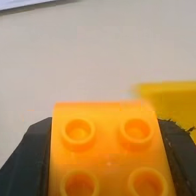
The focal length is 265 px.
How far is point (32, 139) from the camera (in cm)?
7.7
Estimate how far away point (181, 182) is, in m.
0.064
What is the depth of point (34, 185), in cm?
6.0
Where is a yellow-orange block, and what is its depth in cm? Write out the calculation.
Pixel: (112, 174)
Endpoints: (51, 165), (167, 163)
Size in the image = √((167 − 51)² + (165 − 163)²) = 116 px
Actual size ≈ 3.2 cm
Distance from the camera = focal length × actual size / size in the image = 265 × 3.2 / 116 = 7.3 cm
